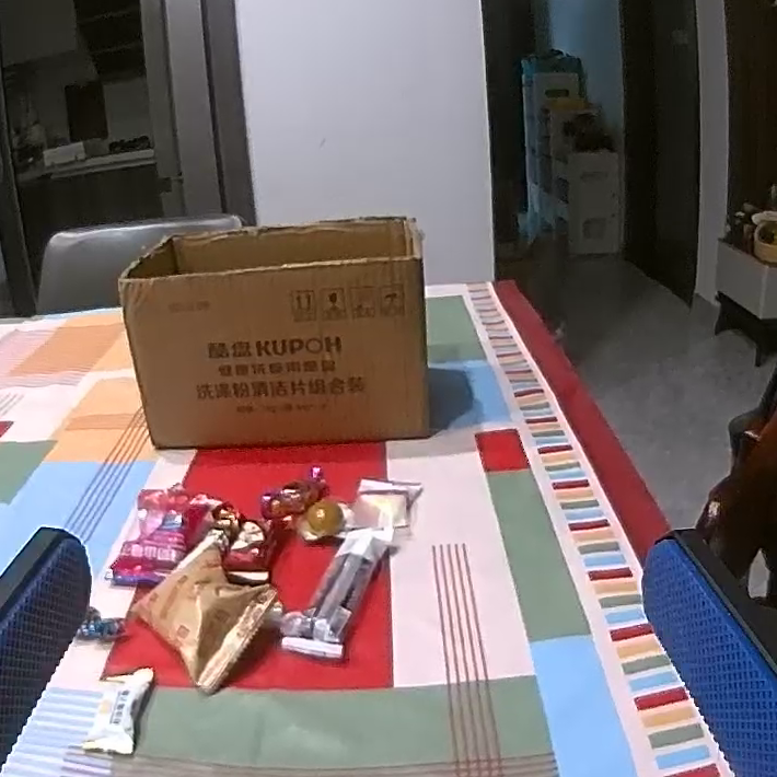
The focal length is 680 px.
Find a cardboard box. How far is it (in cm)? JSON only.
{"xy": [292, 331], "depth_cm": 50.5}
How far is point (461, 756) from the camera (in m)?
0.260
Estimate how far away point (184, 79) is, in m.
1.729
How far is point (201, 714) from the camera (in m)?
0.292
